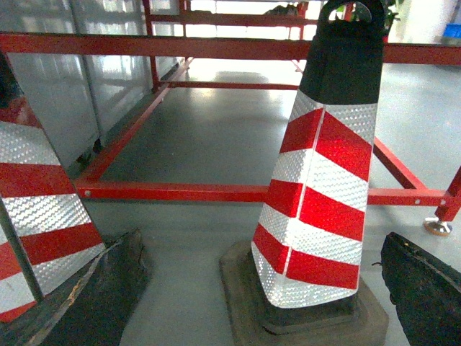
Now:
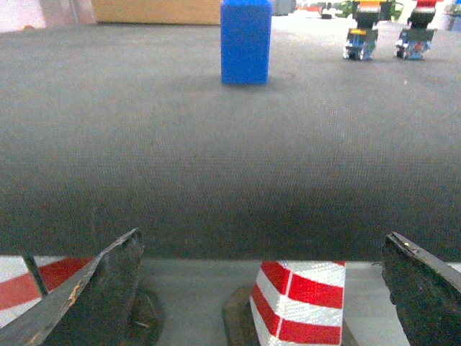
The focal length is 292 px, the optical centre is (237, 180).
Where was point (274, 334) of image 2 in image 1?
[281, 272]
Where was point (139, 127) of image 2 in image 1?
out of view
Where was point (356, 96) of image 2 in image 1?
out of view
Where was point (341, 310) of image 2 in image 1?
[362, 243]
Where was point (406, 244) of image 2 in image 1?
on the gripper
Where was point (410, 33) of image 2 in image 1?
out of view
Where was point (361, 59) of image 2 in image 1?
out of view
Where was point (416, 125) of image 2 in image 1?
out of view
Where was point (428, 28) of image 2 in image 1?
out of view
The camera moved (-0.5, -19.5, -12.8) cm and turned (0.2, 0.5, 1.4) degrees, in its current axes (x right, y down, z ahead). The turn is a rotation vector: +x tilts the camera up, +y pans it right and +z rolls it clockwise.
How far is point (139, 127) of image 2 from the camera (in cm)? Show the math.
Same point in image 1: out of view, so can't triangulate
Estimated depth ≈ 19.6 cm
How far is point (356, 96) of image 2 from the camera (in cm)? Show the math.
Same point in image 1: out of view, so can't triangulate
Estimated depth ≈ 25.6 cm
